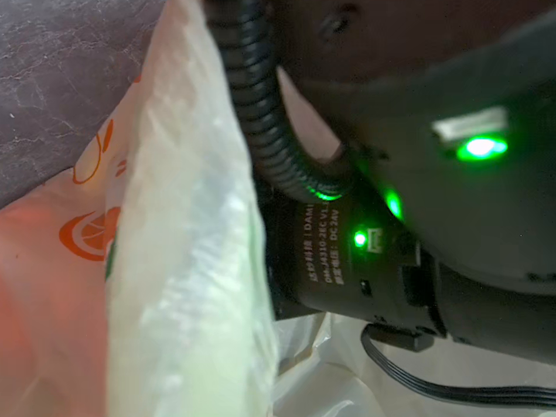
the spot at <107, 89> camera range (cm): 27.6
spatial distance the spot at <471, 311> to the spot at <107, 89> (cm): 26.1
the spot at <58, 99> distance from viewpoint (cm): 25.7
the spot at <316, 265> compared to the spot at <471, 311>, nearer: spot at <471, 311>
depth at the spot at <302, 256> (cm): 14.3
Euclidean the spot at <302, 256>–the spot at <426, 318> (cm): 3.9
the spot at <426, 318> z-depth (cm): 12.5
